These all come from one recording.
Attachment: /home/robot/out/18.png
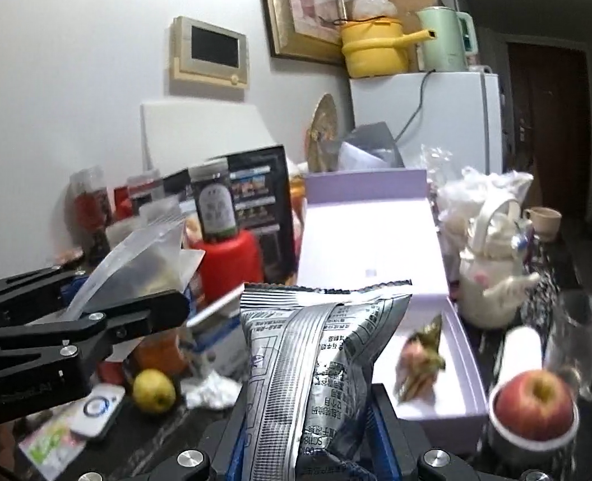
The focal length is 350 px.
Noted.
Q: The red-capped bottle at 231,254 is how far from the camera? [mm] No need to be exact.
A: ~489 mm
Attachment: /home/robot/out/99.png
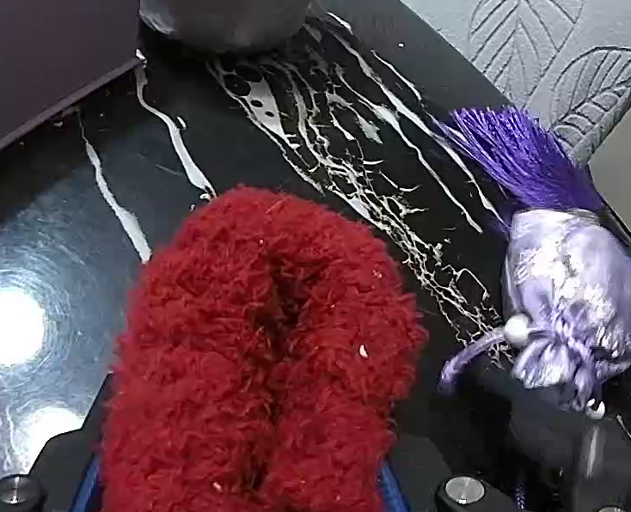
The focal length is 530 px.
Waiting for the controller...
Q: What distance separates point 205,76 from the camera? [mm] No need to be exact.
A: ~199 mm
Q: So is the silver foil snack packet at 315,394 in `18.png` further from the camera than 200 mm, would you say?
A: no
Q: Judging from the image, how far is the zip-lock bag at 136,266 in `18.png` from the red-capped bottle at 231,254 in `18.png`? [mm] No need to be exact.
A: ~348 mm
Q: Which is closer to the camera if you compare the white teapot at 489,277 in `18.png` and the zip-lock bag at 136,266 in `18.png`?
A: the zip-lock bag
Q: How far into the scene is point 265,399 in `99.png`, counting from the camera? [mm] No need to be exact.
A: ~91 mm
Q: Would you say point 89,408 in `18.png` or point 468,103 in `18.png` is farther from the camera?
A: point 468,103 in `18.png`
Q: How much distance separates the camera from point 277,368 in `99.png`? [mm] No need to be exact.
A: ~96 mm
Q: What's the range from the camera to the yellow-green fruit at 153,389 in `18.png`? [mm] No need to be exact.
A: ~366 mm
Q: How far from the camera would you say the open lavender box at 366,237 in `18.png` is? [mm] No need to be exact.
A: ~551 mm
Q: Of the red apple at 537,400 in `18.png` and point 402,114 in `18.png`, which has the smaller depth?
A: the red apple at 537,400 in `18.png`
